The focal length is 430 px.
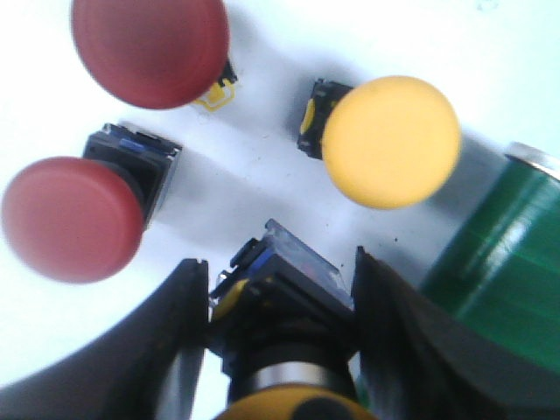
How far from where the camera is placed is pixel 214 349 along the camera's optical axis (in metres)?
0.120

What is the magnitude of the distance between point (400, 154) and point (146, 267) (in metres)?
0.138

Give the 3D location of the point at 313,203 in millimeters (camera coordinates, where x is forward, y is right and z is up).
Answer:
(202, 16, -6)

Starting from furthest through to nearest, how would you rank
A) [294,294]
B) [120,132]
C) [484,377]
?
[120,132]
[294,294]
[484,377]

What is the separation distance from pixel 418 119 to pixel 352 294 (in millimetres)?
59

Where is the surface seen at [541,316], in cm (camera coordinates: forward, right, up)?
(14.3, 8.6, -4.2)

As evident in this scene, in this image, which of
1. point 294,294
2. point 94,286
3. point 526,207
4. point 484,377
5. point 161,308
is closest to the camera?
point 484,377

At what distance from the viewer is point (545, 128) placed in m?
0.199

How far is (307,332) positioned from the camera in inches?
4.27

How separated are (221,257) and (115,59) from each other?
118mm

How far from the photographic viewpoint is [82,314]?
0.211 meters

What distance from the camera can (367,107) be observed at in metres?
0.117

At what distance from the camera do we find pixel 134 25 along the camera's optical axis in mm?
107

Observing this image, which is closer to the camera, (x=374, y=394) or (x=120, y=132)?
(x=374, y=394)

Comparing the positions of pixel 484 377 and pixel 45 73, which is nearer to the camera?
pixel 484 377

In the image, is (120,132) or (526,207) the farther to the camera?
(120,132)

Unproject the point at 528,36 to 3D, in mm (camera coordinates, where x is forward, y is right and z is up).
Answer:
(187, 107, 67)

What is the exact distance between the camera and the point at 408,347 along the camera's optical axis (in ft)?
0.286

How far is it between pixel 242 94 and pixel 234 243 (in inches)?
2.75

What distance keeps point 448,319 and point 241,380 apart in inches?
1.90

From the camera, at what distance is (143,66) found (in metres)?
0.111

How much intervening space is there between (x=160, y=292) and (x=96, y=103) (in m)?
0.115

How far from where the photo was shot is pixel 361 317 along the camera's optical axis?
0.122 metres
